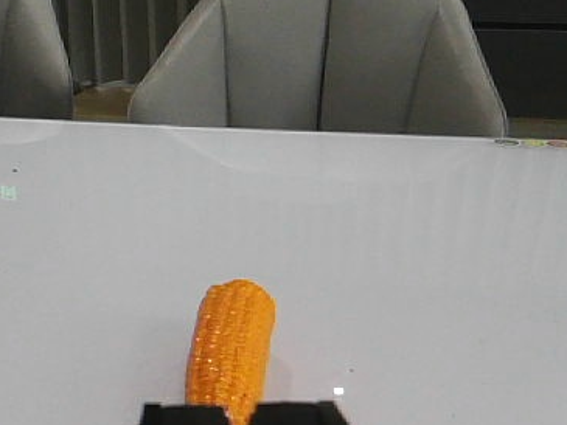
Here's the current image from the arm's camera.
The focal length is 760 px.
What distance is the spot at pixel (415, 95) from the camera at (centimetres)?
Around 103.9cm.
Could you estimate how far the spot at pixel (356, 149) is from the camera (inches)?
Looks like 33.8in.
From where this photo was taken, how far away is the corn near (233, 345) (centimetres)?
Depth: 40.6cm.
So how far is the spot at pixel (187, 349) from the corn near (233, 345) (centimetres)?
roughly 7.4cm
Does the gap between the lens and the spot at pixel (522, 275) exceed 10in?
yes
